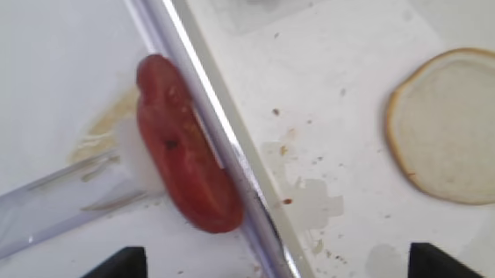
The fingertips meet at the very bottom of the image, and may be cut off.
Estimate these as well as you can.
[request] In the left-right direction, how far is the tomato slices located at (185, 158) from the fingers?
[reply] That's 4.1 cm to the left.
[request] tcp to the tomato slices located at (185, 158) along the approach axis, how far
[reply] It's 8.3 cm.
